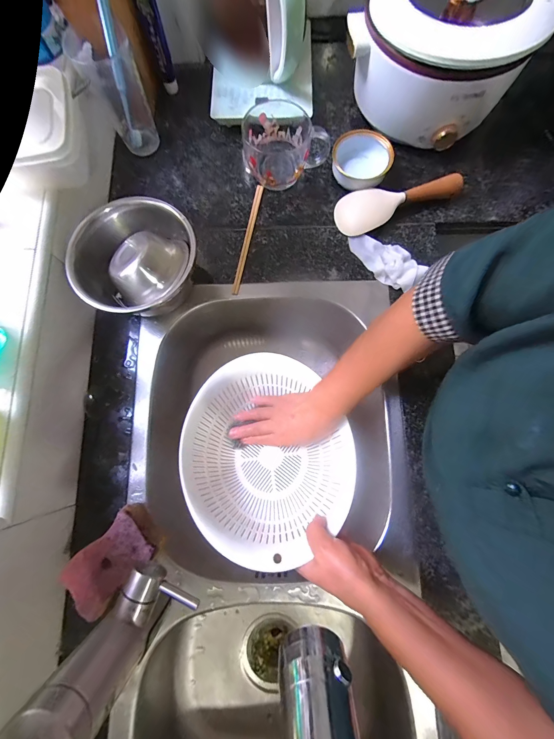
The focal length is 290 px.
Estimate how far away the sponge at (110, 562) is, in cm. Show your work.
Edges: (149, 515), (73, 602)
Physical size parallel to the image plane ≈ 15.1 cm
Apparent size = √((149 − 73)² + (602 − 515)²) = 116 px
Depth = focal length × physical size ÷ apparent size = 290 × 15.1 ÷ 116 = 37.8 cm
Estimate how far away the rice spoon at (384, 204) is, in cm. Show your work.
Edges: (335, 226), (460, 173)
Physical size parallel to the image plane ≈ 22.7 cm
Apparent size = √((460 − 335)² + (226 − 173)²) = 136 px
Depth = focal length × physical size ÷ apparent size = 290 × 22.7 ÷ 136 = 48.4 cm
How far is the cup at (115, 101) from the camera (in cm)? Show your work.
Edges: (69, 28), (153, 154)
Physical size parallel to the image plane ≈ 25.0 cm
Apparent size = √((153 − 69)² + (154 − 28)²) = 151 px
Depth = focal length × physical size ÷ apparent size = 290 × 25.0 ÷ 151 = 48.0 cm
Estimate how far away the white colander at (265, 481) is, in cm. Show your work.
Edges: (266, 352), (266, 572)
Physical size parallel to the image plane ≈ 33.3 cm
Apparent size = 572 − 352 = 220 px
Depth = focal length × physical size ÷ apparent size = 290 × 33.3 ÷ 220 = 43.9 cm
